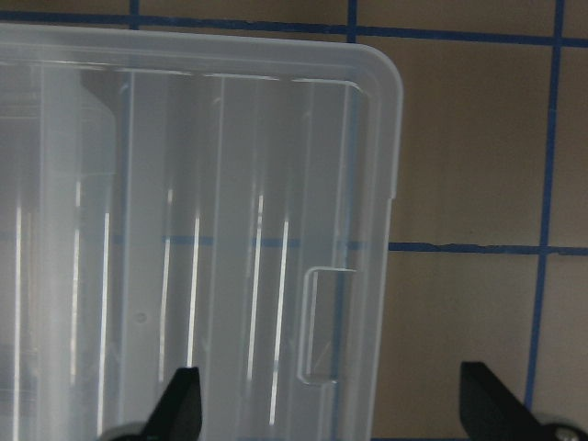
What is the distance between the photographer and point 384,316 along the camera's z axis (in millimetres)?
497

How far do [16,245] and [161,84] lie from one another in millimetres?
241

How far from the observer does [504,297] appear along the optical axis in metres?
0.500

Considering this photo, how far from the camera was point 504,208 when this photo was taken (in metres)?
0.491

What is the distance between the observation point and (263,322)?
0.491m

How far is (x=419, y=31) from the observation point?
470 millimetres

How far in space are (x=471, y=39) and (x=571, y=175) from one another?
0.195 m

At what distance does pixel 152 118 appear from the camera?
0.466m

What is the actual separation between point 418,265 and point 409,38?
257 millimetres

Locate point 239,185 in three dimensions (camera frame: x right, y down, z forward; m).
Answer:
(-0.068, -0.037, 0.477)

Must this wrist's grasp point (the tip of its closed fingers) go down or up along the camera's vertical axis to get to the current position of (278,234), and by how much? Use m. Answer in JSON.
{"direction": "up", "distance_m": 0.041}

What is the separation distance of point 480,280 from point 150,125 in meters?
0.416

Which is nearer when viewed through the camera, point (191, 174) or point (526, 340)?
point (191, 174)

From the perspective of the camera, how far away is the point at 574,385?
1.681 ft

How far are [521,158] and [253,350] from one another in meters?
0.381

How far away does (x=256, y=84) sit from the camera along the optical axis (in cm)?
46.8

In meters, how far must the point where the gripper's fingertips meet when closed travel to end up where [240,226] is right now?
0.334

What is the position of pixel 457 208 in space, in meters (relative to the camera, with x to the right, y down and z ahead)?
(0.181, -0.011, 0.489)

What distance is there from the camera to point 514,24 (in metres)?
0.474

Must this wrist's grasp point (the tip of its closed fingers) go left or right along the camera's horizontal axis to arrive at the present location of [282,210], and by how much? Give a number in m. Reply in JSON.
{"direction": "left", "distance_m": 0.030}

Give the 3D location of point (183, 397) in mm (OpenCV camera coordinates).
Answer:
(-34, 53, 125)

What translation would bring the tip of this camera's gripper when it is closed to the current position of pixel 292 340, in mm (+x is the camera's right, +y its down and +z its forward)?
(-19, 83, 335)

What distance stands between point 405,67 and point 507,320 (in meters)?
0.318
